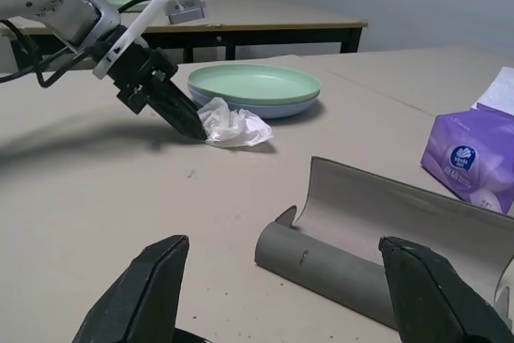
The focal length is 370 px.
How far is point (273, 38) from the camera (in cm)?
124.5
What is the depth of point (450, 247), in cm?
26.3
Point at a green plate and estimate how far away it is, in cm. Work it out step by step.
Position in the image: (260, 85)
Opposite edges: (188, 80), (319, 87)
Span in pixels = sqrt((319 - 188)^2 + (87 - 80)^2) = 131 px
True span ≈ 18.6 cm
Distance = focal length * true span / span in pixels = 370 * 18.6 / 131 = 52.5 cm
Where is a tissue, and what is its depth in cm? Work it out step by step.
Position in the image: (230, 128)
Opposite edges: (198, 113), (260, 143)
Span in pixels = sqrt((260 - 198)^2 + (143 - 113)^2) = 69 px
True span ≈ 7.8 cm
Distance = focal length * true span / span in pixels = 370 * 7.8 / 69 = 41.8 cm
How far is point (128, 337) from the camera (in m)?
0.08
